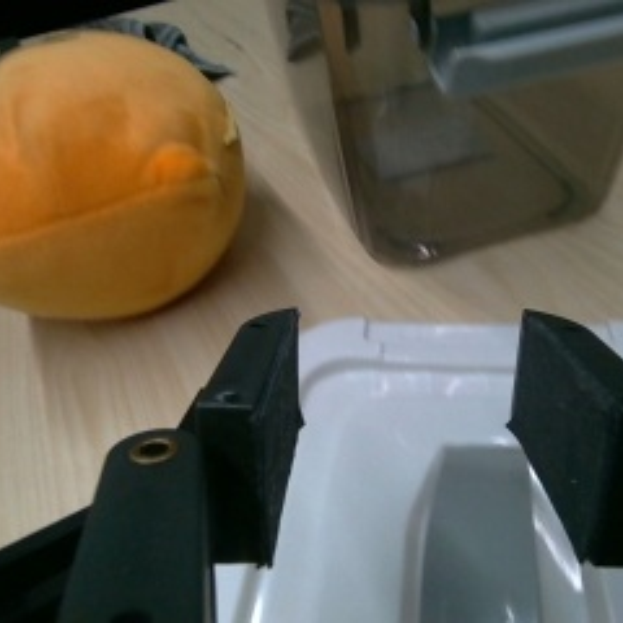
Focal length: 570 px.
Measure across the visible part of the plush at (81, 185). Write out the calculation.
Real span ≈ 12.6 cm
Endpoints: (37, 314), (133, 37)
Span in pixels = √((133 − 37)² + (314 − 37)²) = 293 px
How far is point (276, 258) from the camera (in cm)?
27.7
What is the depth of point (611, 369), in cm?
7.9
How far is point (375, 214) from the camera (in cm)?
24.2
